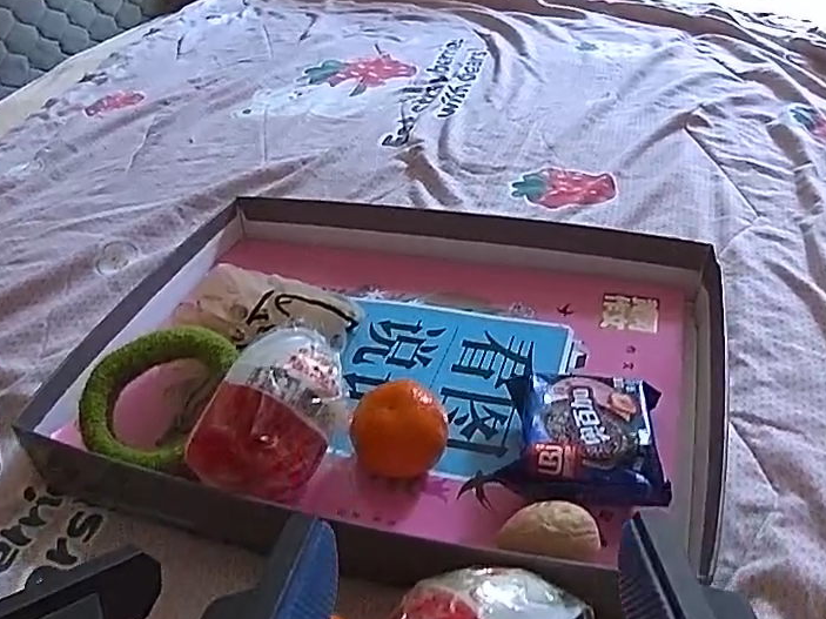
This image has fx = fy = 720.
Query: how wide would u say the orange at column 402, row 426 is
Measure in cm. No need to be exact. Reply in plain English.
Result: In reality, the orange at column 402, row 426 is 4 cm wide.
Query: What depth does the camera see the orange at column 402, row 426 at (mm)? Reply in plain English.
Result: From where the picture was taken, the orange at column 402, row 426 is about 279 mm away.
